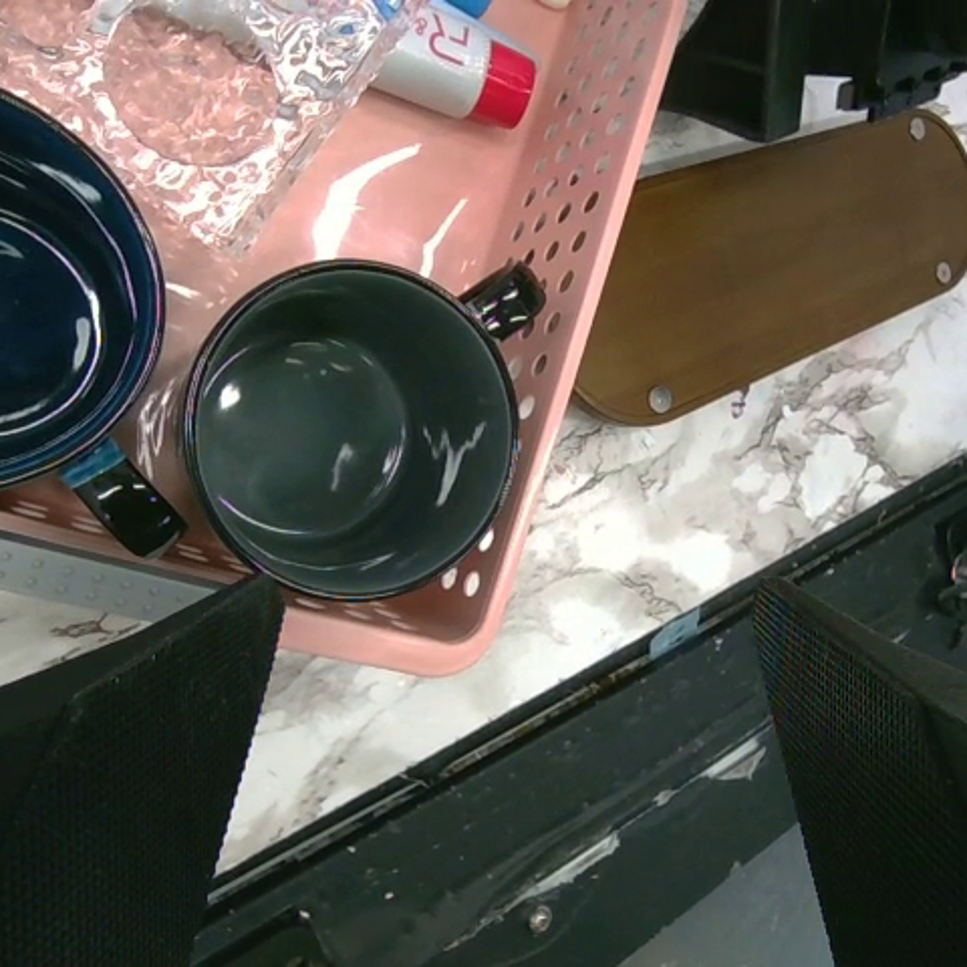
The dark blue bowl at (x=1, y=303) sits 191 mm from the gripper's fingertips.
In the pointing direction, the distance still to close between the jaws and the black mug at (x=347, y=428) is 118 mm.
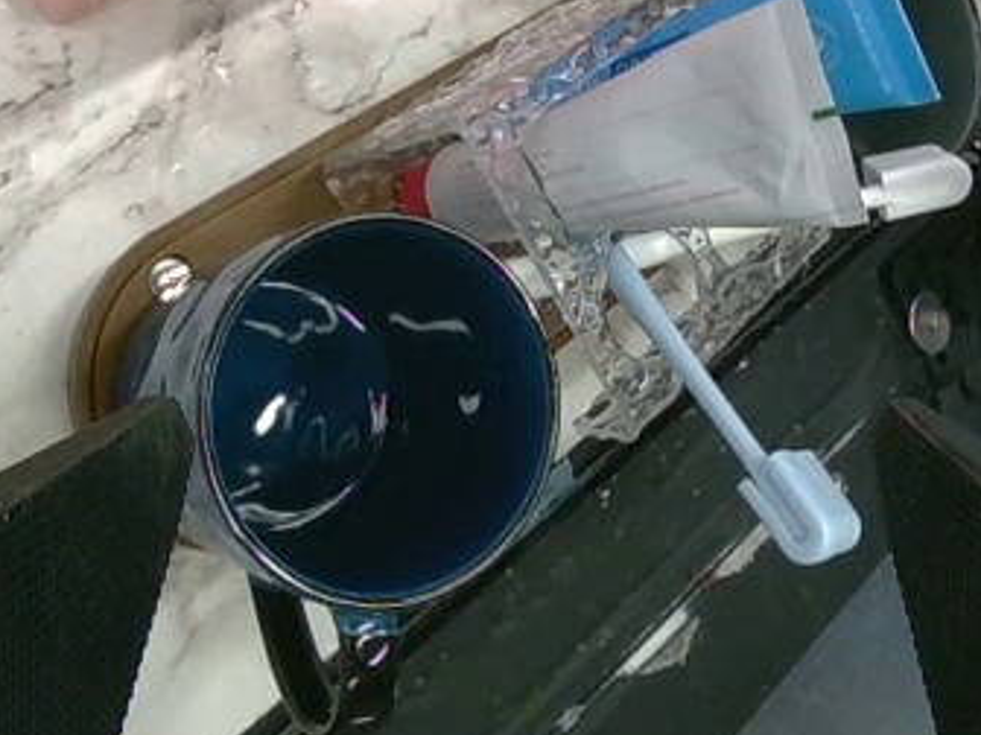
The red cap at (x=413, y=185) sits 184 mm from the gripper's fingertips.
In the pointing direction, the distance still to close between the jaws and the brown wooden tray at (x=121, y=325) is 104 mm.
